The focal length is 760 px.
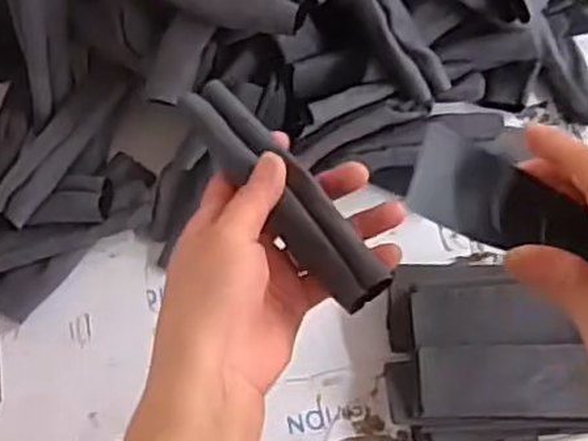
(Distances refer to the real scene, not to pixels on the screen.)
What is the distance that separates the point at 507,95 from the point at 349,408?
0.282m

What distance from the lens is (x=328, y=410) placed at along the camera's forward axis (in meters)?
0.519

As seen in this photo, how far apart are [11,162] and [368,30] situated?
0.905 ft

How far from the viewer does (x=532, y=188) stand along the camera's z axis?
1.152ft

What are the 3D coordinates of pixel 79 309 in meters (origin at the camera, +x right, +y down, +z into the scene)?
(-0.156, 0.064, 0.545)

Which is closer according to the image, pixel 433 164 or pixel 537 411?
pixel 433 164

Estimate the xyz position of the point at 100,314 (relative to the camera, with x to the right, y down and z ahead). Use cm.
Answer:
(-14.0, 6.8, 54.4)

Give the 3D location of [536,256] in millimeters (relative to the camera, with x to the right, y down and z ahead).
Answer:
(103, 15, 326)

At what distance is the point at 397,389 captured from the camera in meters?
0.502

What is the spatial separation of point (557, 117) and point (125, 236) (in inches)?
14.18

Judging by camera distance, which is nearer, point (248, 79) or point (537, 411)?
point (537, 411)

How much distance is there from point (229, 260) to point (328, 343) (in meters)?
0.208

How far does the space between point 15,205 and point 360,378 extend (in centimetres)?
27.1

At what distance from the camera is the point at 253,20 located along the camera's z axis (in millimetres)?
506

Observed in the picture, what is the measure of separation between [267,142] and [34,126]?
24.7cm

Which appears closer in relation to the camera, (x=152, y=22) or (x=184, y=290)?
(x=184, y=290)

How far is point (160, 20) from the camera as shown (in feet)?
1.793

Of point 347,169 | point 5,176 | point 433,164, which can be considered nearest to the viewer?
point 433,164

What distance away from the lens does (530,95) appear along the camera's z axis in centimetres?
63.8

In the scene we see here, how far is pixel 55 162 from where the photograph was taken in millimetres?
551

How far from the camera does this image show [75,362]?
0.529 metres

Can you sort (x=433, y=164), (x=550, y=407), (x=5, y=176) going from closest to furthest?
(x=433, y=164) < (x=550, y=407) < (x=5, y=176)

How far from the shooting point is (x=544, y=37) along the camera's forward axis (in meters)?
0.580
